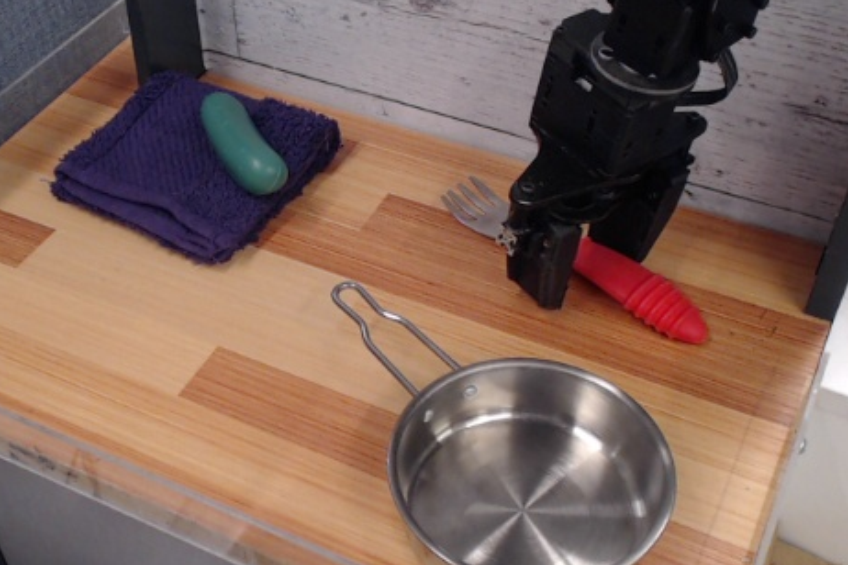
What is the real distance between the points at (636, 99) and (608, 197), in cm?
5.7
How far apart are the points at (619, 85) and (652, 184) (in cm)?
7.8
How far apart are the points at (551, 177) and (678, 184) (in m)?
0.067
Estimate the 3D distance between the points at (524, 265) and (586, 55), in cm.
9.4
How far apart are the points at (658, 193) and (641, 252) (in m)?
0.033
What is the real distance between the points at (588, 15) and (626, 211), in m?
0.094
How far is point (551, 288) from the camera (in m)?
0.453
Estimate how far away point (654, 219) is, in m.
0.473
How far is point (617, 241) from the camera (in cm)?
49.6
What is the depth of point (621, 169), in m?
0.429
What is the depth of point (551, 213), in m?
0.430
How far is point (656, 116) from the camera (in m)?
0.419
